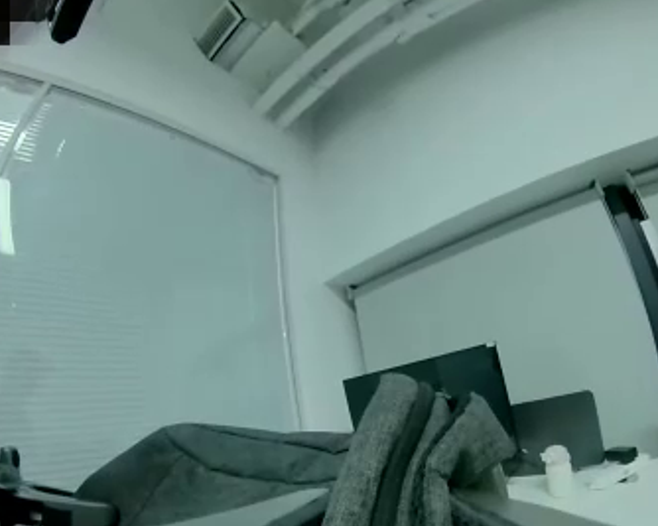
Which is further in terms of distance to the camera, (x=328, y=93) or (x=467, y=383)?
(x=328, y=93)

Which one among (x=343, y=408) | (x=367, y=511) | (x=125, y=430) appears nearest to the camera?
(x=367, y=511)

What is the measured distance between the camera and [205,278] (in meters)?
1.176

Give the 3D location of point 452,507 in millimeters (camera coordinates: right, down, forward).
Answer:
(35, 73, 64)

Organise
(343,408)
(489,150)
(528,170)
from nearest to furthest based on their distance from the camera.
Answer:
1. (528,170)
2. (489,150)
3. (343,408)

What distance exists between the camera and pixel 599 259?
81.7 centimetres

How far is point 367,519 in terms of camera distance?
0.063 meters

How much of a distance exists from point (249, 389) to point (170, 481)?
0.883 meters

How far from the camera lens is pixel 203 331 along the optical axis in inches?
42.09

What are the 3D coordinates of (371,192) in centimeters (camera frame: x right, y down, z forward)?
(20.5, -36.3, 154.2)

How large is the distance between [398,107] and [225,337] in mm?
1451

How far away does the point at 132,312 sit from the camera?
932 millimetres

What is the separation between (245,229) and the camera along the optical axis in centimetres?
141.8

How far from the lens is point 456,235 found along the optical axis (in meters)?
1.249

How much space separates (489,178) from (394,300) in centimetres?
69.9

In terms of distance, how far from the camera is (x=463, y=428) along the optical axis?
85 millimetres

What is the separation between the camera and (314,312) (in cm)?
146.1

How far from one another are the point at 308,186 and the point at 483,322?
4.193ft

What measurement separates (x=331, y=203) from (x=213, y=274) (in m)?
0.802

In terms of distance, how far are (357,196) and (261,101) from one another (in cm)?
82.6

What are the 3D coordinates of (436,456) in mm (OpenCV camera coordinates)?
(33, 62, 78)

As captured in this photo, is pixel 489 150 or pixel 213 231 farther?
pixel 213 231

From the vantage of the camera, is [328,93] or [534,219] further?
[328,93]
